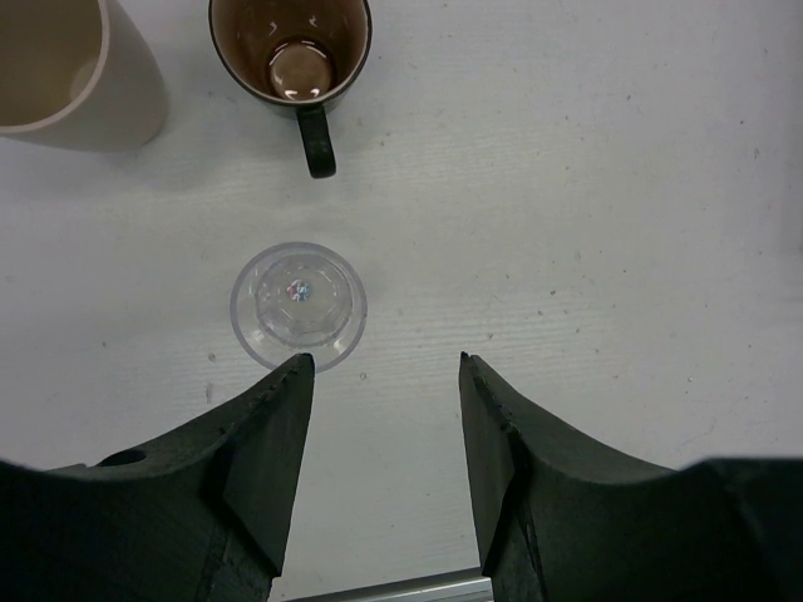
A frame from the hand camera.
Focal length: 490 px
The gap from the gripper tips to the cup at column 296, row 53 is around 21.8 cm.
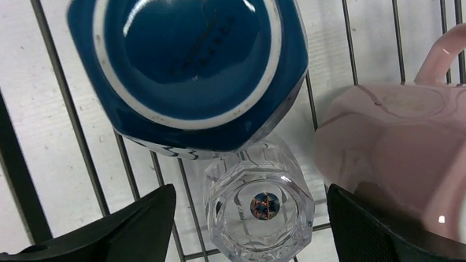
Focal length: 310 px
The gap from the gripper tips to the cup at column 190, row 42 is around 8.5 cm.
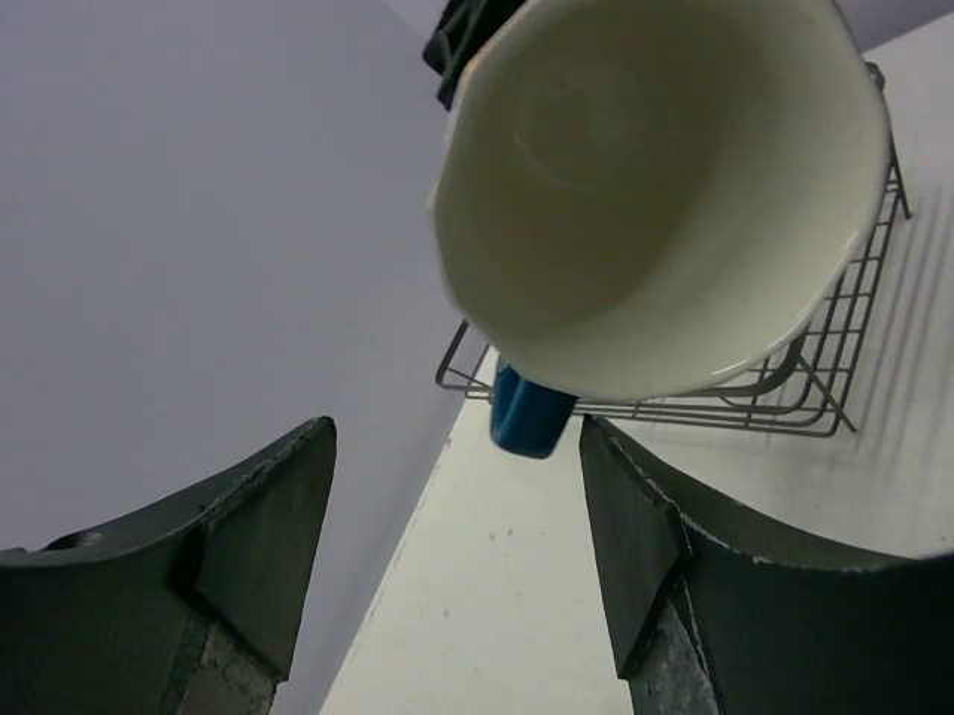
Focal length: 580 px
The gap from the gripper tips to the blue mug at column 531, row 413 is around 2.3 cm.
